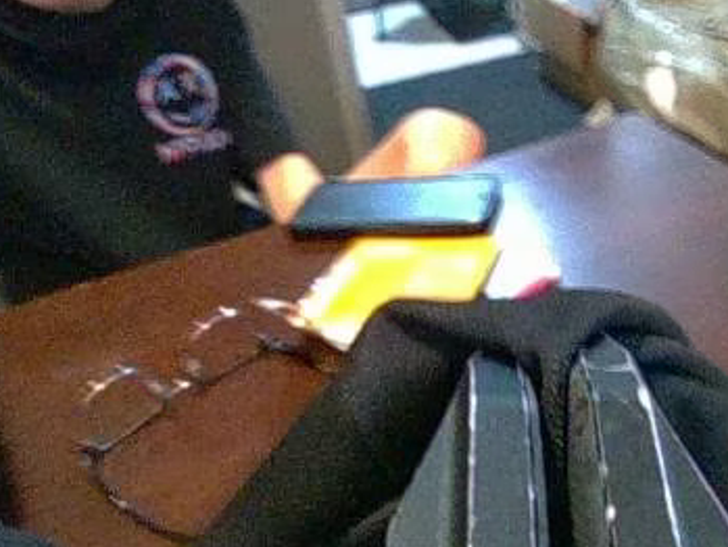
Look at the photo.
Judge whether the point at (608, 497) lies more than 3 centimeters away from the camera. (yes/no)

yes

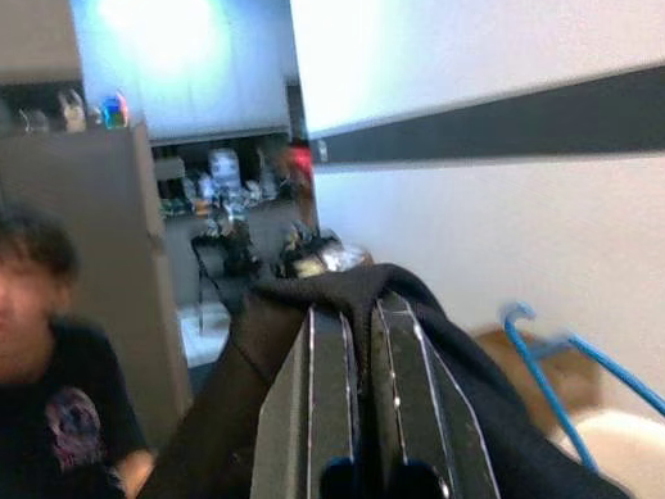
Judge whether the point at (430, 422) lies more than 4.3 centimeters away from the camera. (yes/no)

yes

